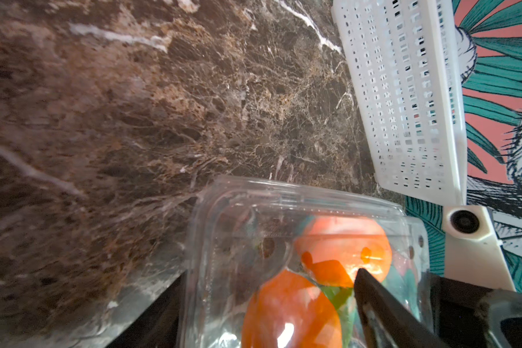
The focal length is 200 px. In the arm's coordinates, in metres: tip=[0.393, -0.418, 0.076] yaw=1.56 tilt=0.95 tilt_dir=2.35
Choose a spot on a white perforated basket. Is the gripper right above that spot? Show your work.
White perforated basket: at (397, 35)
Going straight down, the gripper lands at: (221, 257)
Gap right in the image ≈ 0.155 m
Gap up in the image ≈ 0.199 m
Image right, in the arm's axes = (cos(yaw), sin(yaw)) = (cos(1.56), sin(1.56)) = (0.011, 1.000)
Image up, in the arm's axes = (-sin(yaw), cos(yaw)) = (-1.000, 0.011)
Move = gap right × image right + gap up × image up = 0.155 × (0.011, 1.000) + 0.199 × (-1.000, 0.011) = (-0.197, 0.157) m
New position = tip + move = (0.393, -0.418) + (-0.197, 0.157) = (0.196, -0.261) m
Length of the move = √((-0.197)² + 0.157²) = 0.252 m
Lined up (within 0.02 m)? 0.252 ≥ 0.02, so no
